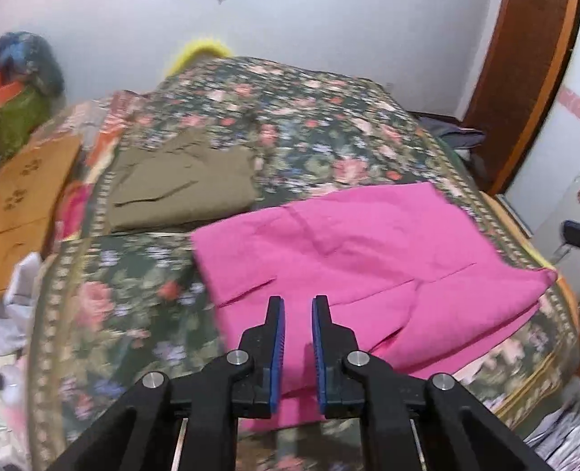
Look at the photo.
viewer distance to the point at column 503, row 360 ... 16 centimeters
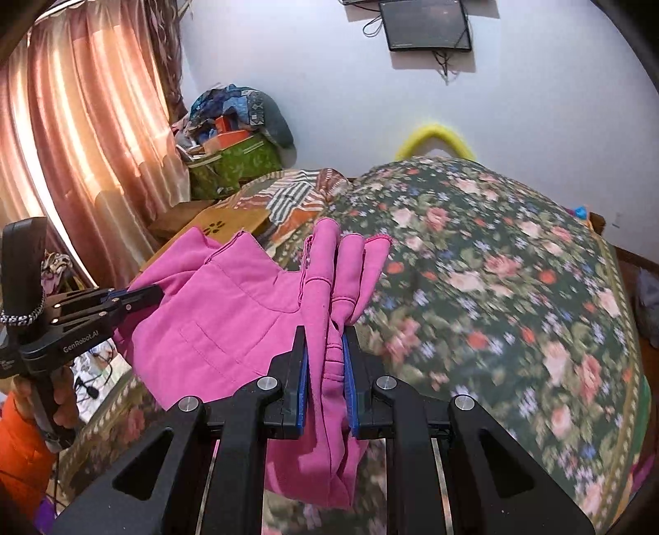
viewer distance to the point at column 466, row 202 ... 43 centimeters
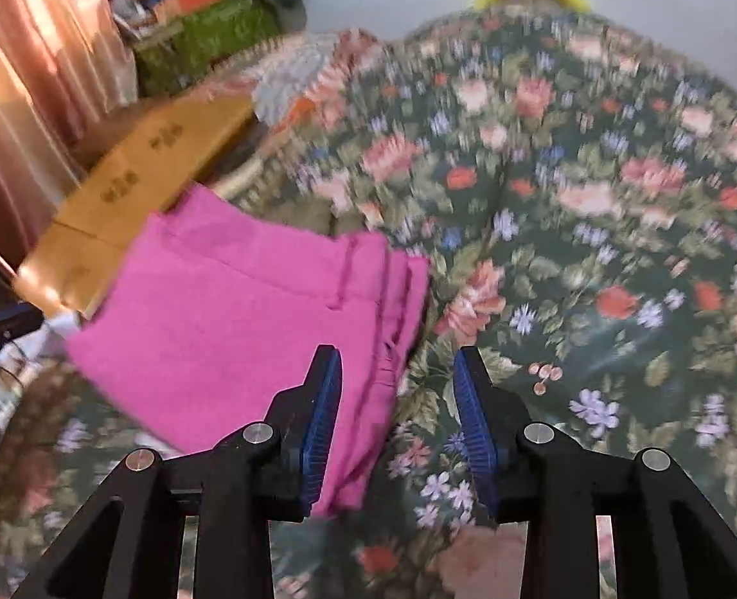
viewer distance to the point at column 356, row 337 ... 21 centimeters
